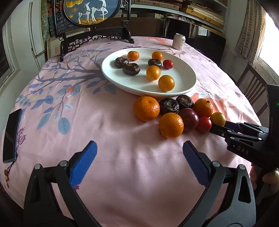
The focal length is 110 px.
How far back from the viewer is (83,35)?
38.4cm

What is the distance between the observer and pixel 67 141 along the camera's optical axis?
14.5 cm

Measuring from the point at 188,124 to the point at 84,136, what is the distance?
0.568 ft

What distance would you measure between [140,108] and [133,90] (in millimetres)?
39

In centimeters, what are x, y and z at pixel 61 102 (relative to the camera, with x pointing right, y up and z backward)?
(-17.9, 2.0, -19.9)

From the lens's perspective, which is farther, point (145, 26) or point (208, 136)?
point (145, 26)

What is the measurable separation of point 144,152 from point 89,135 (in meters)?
0.093

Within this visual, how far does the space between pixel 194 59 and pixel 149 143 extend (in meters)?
0.443

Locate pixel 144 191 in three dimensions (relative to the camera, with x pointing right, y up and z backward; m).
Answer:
(0.006, -0.105, -0.110)

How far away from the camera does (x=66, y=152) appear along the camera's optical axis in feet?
0.437

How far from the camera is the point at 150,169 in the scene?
0.437 feet

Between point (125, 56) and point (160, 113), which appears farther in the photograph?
point (125, 56)

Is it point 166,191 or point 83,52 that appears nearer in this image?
point 166,191

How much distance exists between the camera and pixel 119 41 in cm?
50.4

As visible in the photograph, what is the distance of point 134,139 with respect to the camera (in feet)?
0.539

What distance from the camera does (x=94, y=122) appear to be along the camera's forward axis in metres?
0.176

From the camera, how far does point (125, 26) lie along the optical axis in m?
0.457

